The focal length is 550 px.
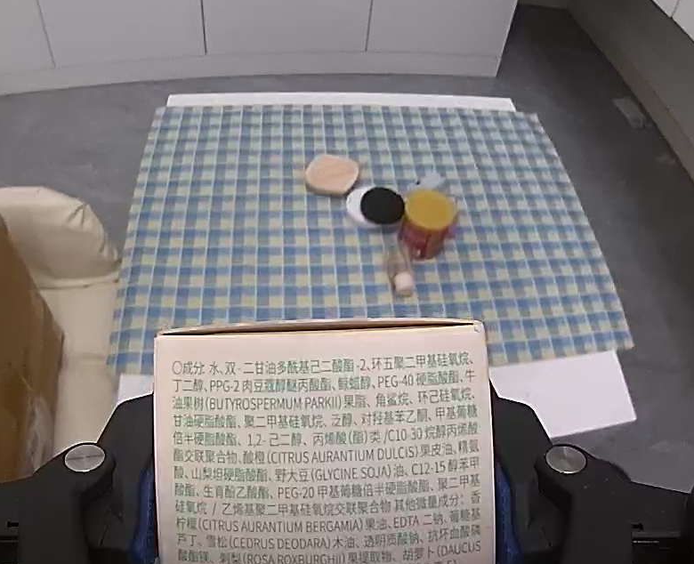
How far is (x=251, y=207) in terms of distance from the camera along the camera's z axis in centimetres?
66.2

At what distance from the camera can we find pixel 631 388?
1076mm

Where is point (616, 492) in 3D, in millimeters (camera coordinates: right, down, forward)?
(42, 34, 74)

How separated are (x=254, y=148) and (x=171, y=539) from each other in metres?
0.689

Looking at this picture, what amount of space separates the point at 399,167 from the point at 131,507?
686 millimetres

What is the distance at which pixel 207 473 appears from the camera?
0.252ft

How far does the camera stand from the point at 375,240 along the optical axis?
2.133ft

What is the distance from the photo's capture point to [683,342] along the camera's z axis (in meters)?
1.149

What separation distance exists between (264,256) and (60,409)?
29.2 centimetres

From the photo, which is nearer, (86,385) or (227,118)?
(86,385)

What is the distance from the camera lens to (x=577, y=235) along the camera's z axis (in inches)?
27.05

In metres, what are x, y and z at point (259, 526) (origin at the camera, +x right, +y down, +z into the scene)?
(-0.012, 0.036, 0.075)

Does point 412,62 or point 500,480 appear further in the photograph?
point 412,62

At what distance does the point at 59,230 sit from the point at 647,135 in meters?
1.713

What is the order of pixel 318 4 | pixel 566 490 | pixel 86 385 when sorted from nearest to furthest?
pixel 566 490, pixel 86 385, pixel 318 4

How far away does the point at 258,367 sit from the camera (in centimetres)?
8.2

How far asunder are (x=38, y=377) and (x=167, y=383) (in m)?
0.498

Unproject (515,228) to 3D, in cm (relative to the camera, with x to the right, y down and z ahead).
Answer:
(21.7, -6.6, 68.4)

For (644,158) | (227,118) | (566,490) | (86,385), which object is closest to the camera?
(566,490)

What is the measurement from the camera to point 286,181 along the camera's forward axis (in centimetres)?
69.2

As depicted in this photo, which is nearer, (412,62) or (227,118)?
(227,118)

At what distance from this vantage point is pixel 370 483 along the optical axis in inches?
3.04

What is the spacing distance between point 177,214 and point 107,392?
230 mm
